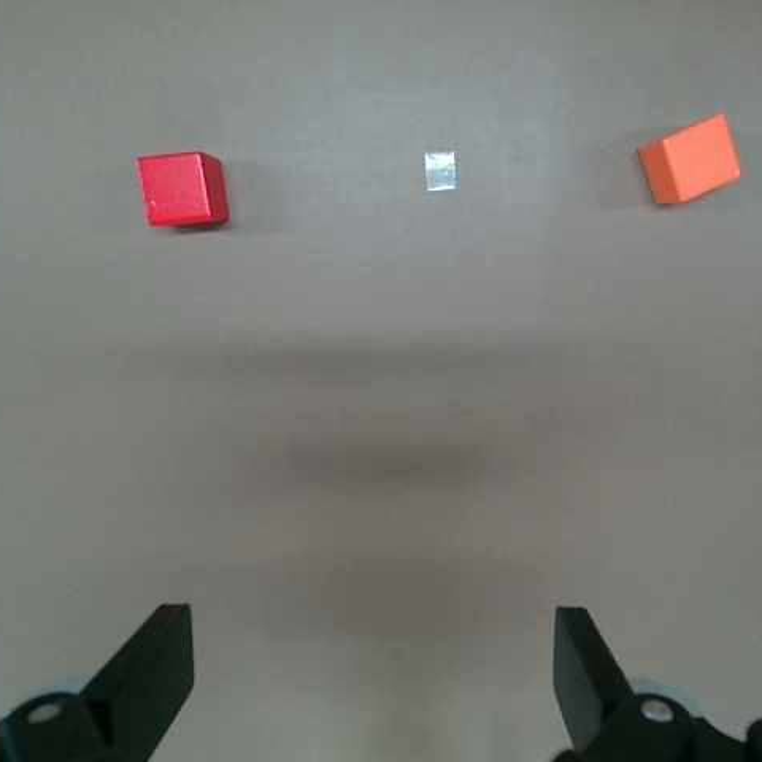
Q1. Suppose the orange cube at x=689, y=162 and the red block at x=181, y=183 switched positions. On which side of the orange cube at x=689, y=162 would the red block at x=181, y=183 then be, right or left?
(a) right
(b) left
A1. a

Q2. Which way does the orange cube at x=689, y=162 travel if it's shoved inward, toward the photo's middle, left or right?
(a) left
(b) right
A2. a

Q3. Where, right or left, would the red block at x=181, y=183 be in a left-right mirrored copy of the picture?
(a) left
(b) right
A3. b

